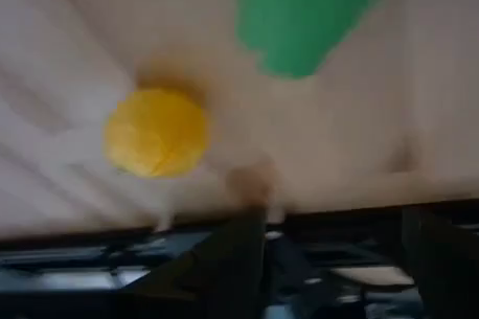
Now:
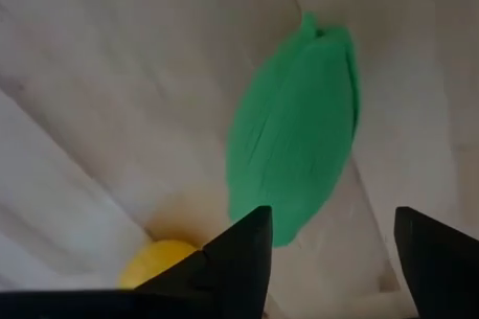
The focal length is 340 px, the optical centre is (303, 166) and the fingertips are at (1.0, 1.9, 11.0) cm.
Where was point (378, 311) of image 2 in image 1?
[387, 193]
